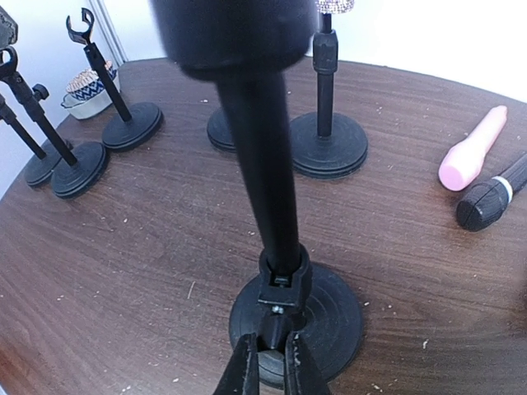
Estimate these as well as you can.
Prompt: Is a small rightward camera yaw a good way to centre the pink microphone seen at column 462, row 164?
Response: yes

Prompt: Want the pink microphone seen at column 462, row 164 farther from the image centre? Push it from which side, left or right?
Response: left

